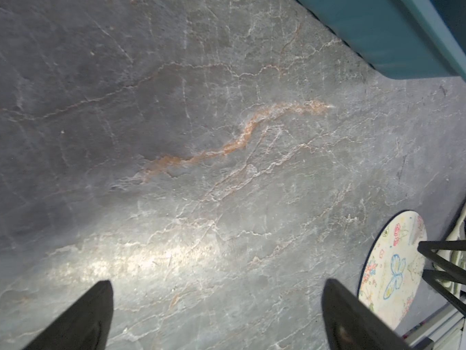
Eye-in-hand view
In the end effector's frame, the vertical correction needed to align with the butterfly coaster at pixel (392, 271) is 16.8 centimetres down.
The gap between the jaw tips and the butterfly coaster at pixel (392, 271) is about 32.9 centimetres.
